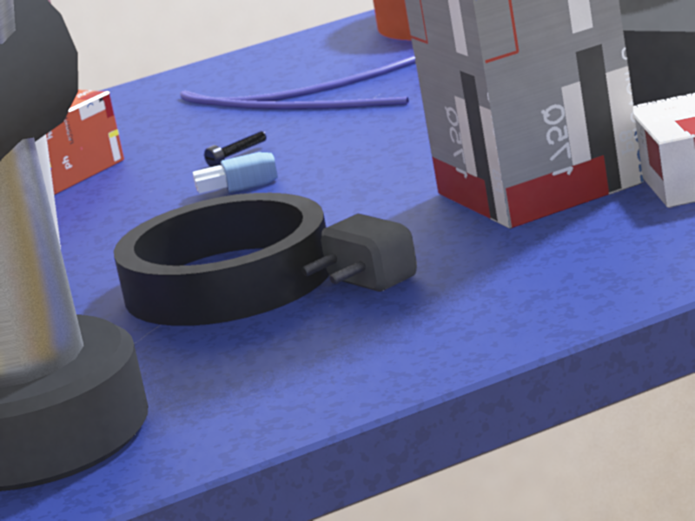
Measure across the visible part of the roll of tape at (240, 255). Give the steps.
Real size ≈ 8.9 cm
Edge pixels: (120, 281), (320, 238)
Size in pixels = sqrt((320 - 120)^2 + (281 - 238)^2) = 205 px
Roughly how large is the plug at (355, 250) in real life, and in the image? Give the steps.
Real size ≈ 4.3 cm
Edge pixels: (322, 243), (416, 264)
Size in pixels = sqrt((416 - 322)^2 + (264 - 243)^2) = 96 px
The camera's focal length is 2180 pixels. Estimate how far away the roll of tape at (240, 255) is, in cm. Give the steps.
Distance from the camera = focal length * real size / size in pixels = 2180 * 8.9 / 205 = 94.6 cm
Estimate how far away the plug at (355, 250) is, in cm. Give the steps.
Distance from the camera = focal length * real size / size in pixels = 2180 * 4.3 / 96 = 97.6 cm
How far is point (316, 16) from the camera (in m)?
1.635
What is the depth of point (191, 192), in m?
1.092
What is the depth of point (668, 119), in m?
0.970
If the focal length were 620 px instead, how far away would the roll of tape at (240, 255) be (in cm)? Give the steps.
Distance from the camera = focal length * real size / size in pixels = 620 * 8.9 / 205 = 26.9 cm
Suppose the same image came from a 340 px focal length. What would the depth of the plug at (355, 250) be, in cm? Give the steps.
Distance from the camera = focal length * real size / size in pixels = 340 * 4.3 / 96 = 15.2 cm
